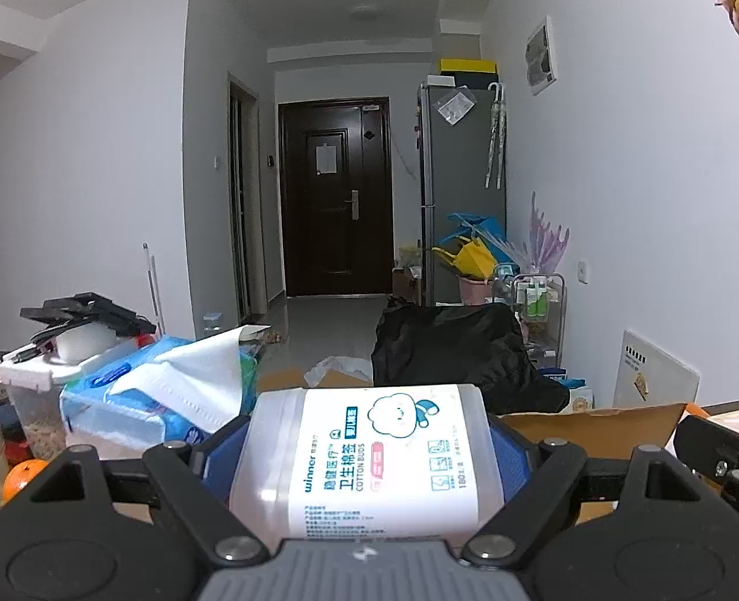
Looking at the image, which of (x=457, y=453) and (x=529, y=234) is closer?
(x=457, y=453)

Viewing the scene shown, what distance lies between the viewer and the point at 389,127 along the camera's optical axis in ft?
13.979

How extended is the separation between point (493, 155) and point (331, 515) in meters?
2.888

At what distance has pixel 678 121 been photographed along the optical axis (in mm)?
865

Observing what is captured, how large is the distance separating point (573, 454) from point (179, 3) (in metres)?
3.009

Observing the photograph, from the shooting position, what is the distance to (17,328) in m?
2.493

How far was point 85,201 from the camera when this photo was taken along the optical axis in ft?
7.586

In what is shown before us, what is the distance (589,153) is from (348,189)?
126.57 inches

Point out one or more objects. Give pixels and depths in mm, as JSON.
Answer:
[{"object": "cotton bud box", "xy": [369, 462], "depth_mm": 104}]

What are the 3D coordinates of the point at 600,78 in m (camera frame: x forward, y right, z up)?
(1.265, 0.835, 0.810)

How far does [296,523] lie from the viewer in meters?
0.093

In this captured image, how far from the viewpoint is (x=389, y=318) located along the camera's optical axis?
1350mm

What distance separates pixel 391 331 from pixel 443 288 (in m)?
1.556

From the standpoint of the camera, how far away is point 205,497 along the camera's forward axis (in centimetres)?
7.3

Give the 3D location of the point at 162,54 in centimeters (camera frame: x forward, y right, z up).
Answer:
(213.7, -126.3, 151.8)

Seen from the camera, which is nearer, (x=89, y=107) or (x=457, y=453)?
(x=457, y=453)

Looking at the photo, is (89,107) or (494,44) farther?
(494,44)

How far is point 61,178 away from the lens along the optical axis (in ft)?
7.469
